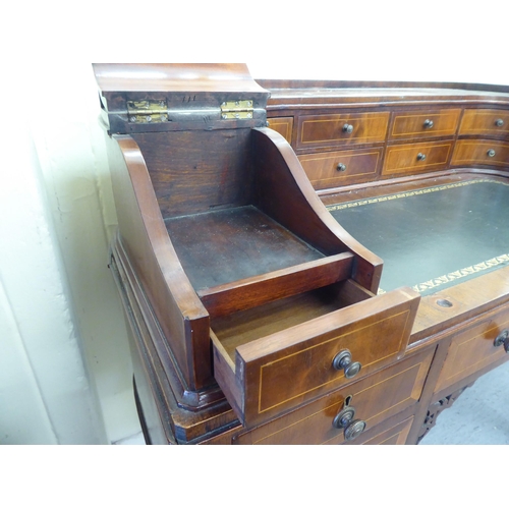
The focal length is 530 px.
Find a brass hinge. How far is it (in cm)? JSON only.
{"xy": [148, 111], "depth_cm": 77.6}
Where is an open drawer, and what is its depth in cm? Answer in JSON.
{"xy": [306, 346], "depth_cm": 58.2}
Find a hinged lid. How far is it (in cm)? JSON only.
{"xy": [180, 97], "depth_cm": 78.8}
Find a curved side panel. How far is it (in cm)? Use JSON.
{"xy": [160, 264], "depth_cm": 63.5}
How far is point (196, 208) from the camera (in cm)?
87.8
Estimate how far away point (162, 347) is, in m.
0.689
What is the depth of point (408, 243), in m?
1.005
